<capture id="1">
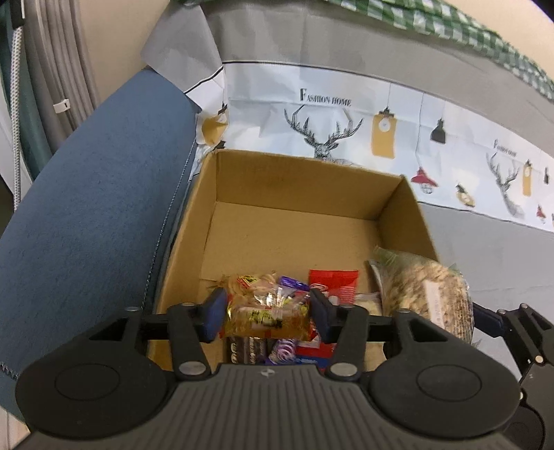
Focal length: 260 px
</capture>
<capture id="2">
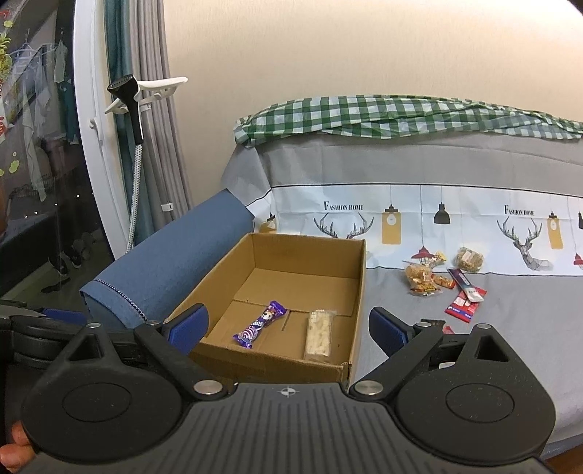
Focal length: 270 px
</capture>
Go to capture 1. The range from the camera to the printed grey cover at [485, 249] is 395 mm.
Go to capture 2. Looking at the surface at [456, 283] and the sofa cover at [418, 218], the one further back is the sofa cover at [418, 218].
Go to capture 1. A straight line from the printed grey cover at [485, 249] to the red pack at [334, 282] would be 385 mm long.
